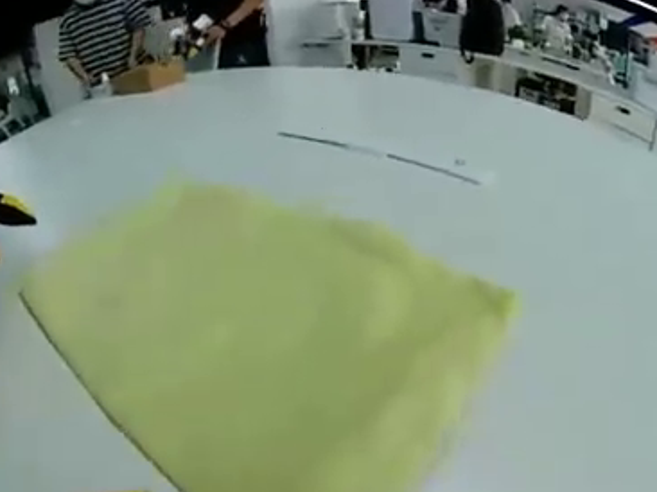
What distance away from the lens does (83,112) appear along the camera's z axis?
1.082 metres

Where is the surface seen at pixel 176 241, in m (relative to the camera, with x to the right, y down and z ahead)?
(-0.118, -0.006, 0.282)

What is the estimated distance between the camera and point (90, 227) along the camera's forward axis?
344 mm

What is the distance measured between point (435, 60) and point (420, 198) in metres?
2.050

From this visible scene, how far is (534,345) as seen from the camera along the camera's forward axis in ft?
0.646

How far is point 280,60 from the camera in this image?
2.584 meters

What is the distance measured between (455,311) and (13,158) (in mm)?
1135

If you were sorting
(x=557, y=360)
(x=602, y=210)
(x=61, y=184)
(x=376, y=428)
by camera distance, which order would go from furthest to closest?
1. (x=61, y=184)
2. (x=602, y=210)
3. (x=557, y=360)
4. (x=376, y=428)

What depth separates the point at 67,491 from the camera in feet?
0.408

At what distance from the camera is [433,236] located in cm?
29.7

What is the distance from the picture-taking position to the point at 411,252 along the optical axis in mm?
277

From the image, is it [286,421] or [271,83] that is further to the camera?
[271,83]

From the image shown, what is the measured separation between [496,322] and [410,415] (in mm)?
92

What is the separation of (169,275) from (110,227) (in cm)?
12.2

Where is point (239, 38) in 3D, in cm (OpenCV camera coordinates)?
(-34.9, -93.3, 146.9)

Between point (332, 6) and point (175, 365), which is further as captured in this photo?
point (332, 6)

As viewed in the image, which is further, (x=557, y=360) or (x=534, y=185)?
(x=534, y=185)

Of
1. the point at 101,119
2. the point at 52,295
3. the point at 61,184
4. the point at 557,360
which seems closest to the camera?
the point at 557,360

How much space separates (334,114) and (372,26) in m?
2.015

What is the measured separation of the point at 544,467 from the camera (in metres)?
0.132

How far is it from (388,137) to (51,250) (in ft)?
1.400

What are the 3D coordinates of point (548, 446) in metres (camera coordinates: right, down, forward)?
(0.108, 0.087, 0.141)

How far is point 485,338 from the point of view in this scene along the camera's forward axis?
20.3 cm
